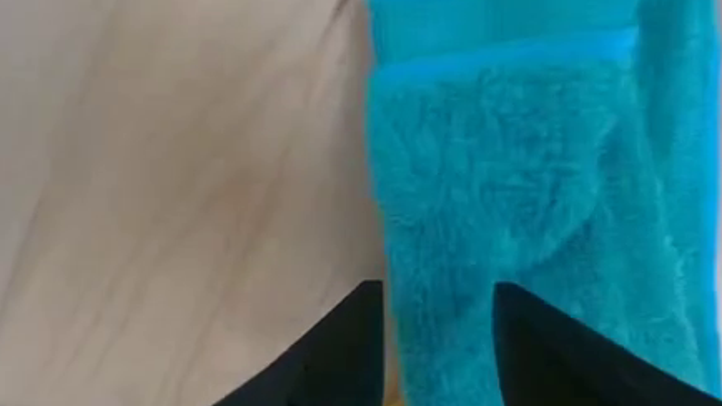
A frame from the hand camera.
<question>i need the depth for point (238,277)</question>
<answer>around 5.3in</answer>
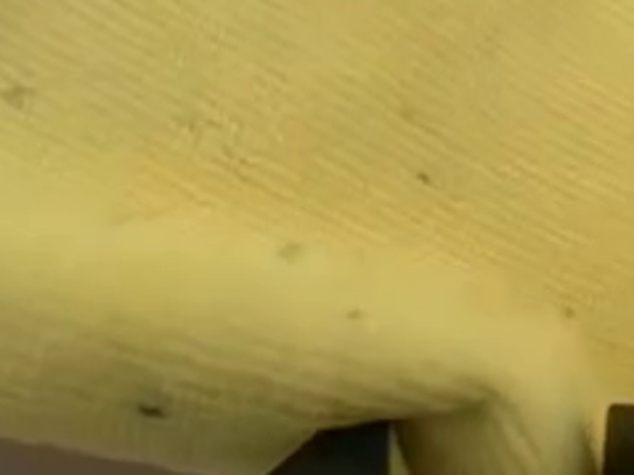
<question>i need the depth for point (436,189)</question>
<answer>around 4.7in</answer>
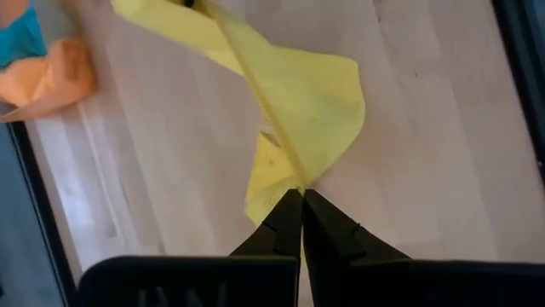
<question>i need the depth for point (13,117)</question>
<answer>around 17.2in</answer>
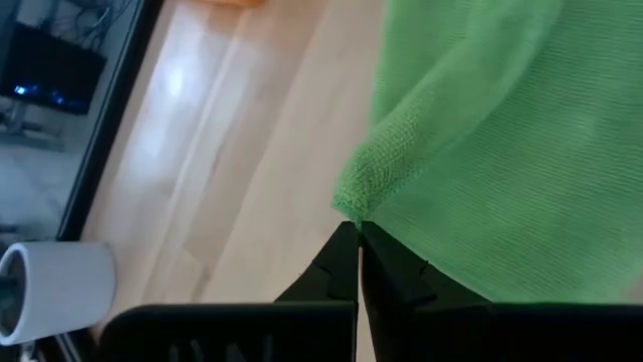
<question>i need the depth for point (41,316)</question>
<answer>around 12.1in</answer>
